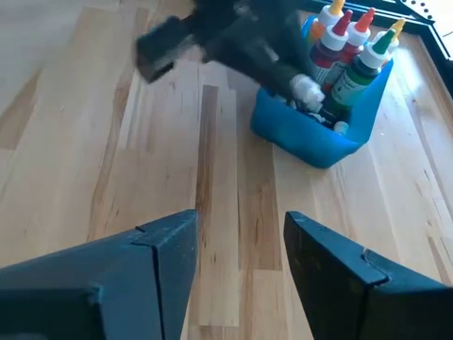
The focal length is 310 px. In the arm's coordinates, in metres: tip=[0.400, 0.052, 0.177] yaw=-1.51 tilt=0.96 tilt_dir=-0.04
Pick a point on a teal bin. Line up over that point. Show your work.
Teal bin: at (284, 126)
Going straight down, the gripper lands at: (195, 312)
Gap right in the picture ≈ 0.085 m
Gap up in the picture ≈ 0.185 m
Picture right, in the arm's axes = (cos(yaw), sin(yaw)) = (cos(-1.51), sin(-1.51)) = (0.061, -0.998)
Picture up, in the arm's axes = (-sin(yaw), cos(yaw)) = (0.998, 0.061)
Move = gap right · picture right + gap up · picture up = 0.085 · (0.061, -0.998) + 0.185 · (0.998, 0.061) = (0.190, -0.074) m
Goal = tip + move = (0.400, 0.052) + (0.190, -0.074) = (0.590, -0.022) m
Length of the move = √(0.190² + (-0.074)²) = 0.204 m
Already lined up (within 0.02 m)? 0.204 ≥ 0.02, so no
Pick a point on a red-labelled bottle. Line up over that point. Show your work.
Red-labelled bottle: at (327, 48)
Going straight down, the gripper lands at: (195, 312)
Gap right in the picture ≈ 0.131 m
Gap up in the picture ≈ 0.271 m
Picture right, in the arm's axes = (cos(yaw), sin(yaw)) = (cos(-1.51), sin(-1.51)) = (0.061, -0.998)
Picture up, in the arm's axes = (-sin(yaw), cos(yaw)) = (0.998, 0.061)
Move = gap right · picture right + gap up · picture up = 0.131 · (0.061, -0.998) + 0.271 · (0.998, 0.061) = (0.278, -0.114) m
Goal = tip + move = (0.400, 0.052) + (0.278, -0.114) = (0.678, -0.062) m
Length of the move = √(0.278² + (-0.114)²) = 0.300 m
Already lined up (within 0.02 m)? 0.300 ≥ 0.02, so no
